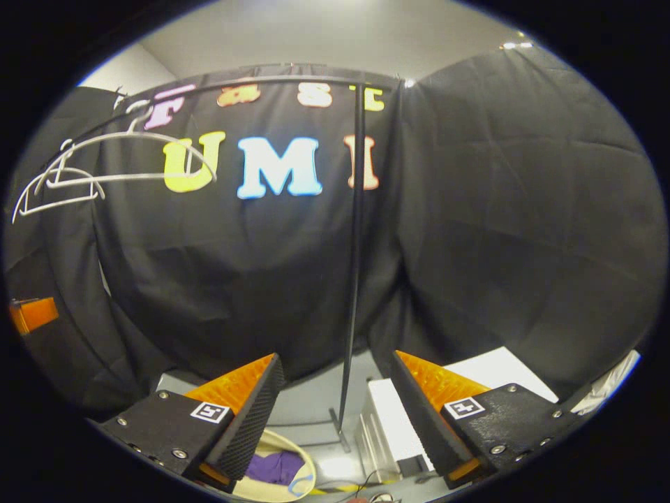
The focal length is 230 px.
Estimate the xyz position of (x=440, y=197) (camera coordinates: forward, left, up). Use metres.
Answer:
(0.897, -0.475, 0.279)

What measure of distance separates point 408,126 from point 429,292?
3.395ft

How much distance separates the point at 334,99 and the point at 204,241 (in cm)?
104.0

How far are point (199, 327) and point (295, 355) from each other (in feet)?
1.766

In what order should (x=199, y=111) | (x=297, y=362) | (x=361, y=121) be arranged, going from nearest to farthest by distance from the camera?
(x=361, y=121) < (x=199, y=111) < (x=297, y=362)

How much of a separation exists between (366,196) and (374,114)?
1.851ft

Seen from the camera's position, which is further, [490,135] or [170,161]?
[170,161]

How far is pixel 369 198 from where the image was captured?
107.7cm

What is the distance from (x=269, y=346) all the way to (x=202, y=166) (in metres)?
1.041

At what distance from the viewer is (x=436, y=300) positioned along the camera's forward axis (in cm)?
93.3

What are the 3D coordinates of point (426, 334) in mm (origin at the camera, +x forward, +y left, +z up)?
(993, -468, -474)

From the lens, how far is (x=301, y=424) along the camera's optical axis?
736mm

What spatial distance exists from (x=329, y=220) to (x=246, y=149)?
1.766 feet

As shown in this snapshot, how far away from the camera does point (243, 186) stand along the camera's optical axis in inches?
33.69

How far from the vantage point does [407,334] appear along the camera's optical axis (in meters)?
1.166

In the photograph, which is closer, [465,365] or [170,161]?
[465,365]

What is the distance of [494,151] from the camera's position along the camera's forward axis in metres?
0.569

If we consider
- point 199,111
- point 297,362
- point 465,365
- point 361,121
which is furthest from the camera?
point 297,362

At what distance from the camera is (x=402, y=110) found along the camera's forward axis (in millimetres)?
1031

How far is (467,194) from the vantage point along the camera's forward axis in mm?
742

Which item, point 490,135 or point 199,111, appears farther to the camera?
point 199,111

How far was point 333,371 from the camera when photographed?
1.131m

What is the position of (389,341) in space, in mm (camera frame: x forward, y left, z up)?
(1236, -333, -622)
